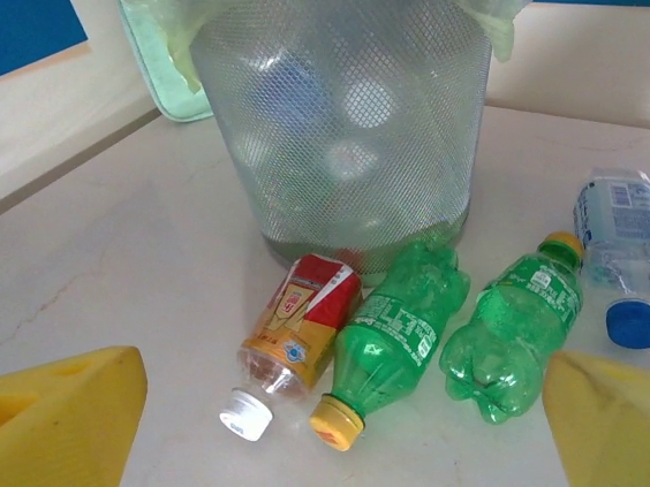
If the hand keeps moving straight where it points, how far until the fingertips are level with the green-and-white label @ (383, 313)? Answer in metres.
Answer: 0.169m
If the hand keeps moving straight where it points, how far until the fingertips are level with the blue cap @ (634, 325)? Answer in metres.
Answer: 0.166m
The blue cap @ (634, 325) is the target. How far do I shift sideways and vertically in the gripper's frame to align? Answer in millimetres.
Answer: right 194mm, down 131mm
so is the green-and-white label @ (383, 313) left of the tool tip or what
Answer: no
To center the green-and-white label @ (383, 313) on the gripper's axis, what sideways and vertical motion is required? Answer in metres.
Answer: right 0.026m, down 0.123m
